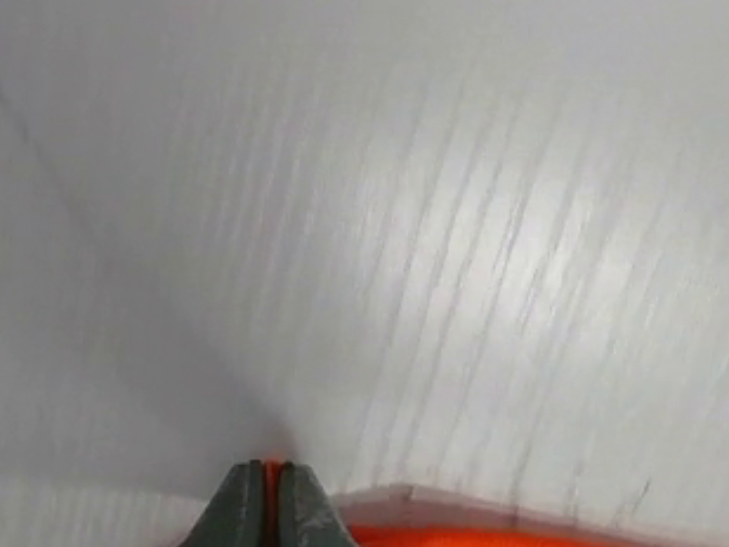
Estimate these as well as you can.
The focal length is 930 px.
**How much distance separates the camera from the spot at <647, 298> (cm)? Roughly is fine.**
The depth is 15 cm.

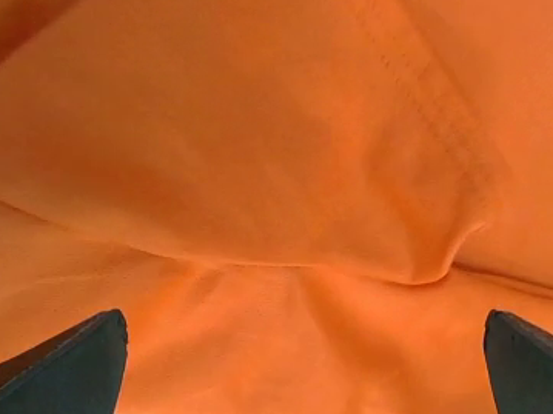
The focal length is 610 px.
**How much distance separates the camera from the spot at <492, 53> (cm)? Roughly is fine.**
The depth is 23 cm.

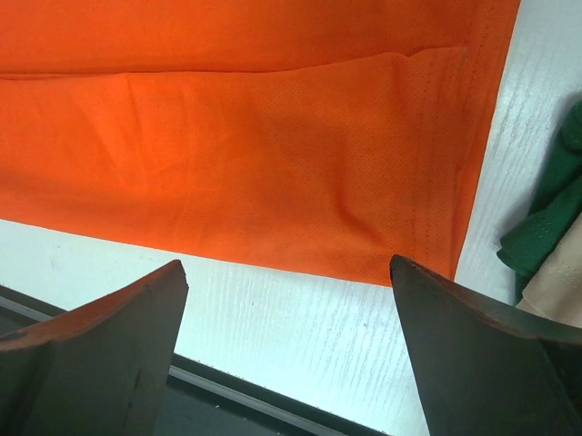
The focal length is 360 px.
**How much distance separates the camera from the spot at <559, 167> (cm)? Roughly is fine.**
The depth is 15 cm.

